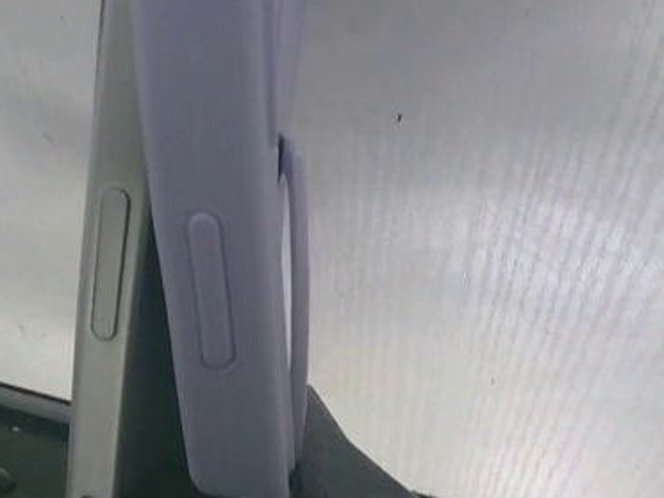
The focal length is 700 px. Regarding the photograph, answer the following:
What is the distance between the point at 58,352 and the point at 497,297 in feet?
0.554

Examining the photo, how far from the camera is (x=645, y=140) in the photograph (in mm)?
141

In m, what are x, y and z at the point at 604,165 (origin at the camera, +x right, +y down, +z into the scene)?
(0.054, -0.017, 0.146)

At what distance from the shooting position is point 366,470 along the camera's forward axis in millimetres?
93

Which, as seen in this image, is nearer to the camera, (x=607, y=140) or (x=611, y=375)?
(x=607, y=140)

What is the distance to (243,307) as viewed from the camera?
7.8cm

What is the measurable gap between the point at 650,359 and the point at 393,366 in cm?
6.8

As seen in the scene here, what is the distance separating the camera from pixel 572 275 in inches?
6.54

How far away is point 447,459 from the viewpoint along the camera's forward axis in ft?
0.747

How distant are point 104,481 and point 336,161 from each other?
0.314 feet

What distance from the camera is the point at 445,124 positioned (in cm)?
15.0

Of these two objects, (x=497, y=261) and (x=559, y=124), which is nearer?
(x=559, y=124)

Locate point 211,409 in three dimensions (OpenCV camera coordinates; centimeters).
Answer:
(-1.4, 1.9, 8.1)

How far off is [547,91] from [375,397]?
0.368ft

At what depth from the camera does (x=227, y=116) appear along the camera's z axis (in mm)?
73

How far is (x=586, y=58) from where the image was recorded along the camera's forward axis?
0.134 m

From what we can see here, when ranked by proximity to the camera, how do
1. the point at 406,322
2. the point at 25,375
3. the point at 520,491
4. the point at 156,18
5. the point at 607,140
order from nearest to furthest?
1. the point at 156,18
2. the point at 607,140
3. the point at 406,322
4. the point at 520,491
5. the point at 25,375

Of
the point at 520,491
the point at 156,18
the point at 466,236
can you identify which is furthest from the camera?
the point at 520,491

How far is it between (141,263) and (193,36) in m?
0.028

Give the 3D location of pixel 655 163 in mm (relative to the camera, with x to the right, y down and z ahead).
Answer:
(63, -16, 143)

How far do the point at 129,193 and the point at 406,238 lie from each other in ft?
0.330

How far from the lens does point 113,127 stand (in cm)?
8.0

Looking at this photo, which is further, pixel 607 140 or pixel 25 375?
pixel 25 375
